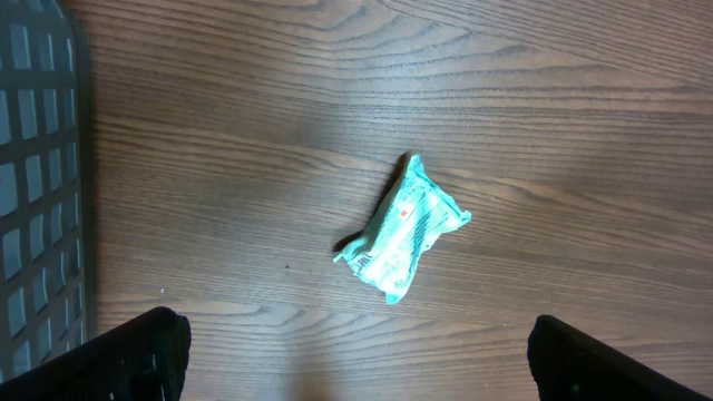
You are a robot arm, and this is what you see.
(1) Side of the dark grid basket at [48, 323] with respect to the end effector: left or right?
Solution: left
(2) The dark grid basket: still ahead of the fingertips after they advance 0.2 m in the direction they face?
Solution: No
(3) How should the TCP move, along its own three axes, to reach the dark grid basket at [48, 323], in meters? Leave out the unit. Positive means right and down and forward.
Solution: [-0.203, 0.104, 0.106]
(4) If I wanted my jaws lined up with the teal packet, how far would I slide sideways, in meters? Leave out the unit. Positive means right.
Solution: 0.053
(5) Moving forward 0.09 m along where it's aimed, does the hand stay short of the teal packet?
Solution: Yes
